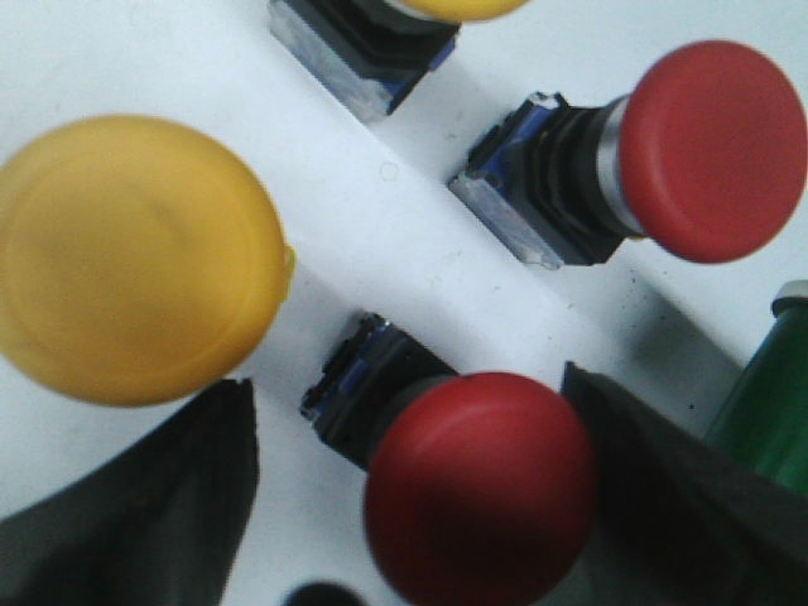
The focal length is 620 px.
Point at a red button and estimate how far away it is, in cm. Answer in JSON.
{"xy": [713, 148], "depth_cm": 10.5}
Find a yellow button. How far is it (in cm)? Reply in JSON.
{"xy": [147, 259], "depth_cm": 7.8}
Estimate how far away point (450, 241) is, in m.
0.172
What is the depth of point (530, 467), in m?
0.096
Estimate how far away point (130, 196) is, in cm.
7.8
